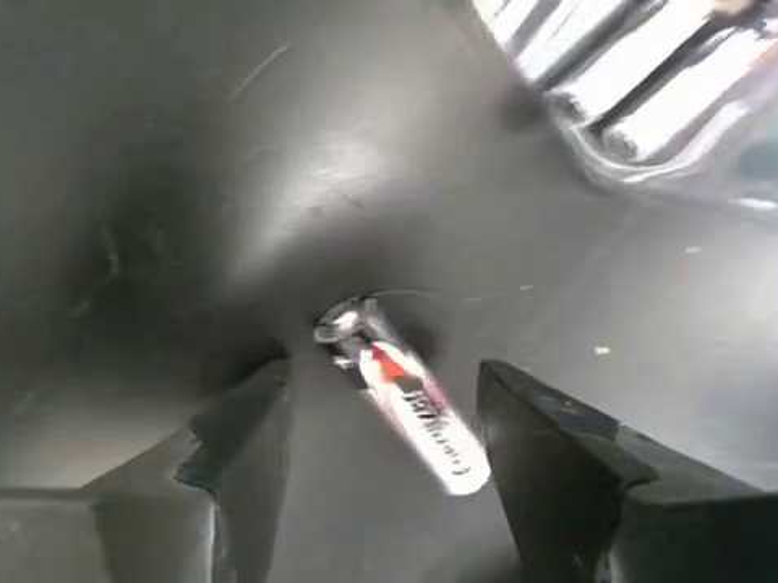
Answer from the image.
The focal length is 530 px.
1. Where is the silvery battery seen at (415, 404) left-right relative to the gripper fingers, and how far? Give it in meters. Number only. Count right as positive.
0.009
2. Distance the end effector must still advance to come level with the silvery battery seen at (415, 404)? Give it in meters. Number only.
0.006
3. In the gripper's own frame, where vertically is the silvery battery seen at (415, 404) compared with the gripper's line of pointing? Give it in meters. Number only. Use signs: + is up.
-0.009
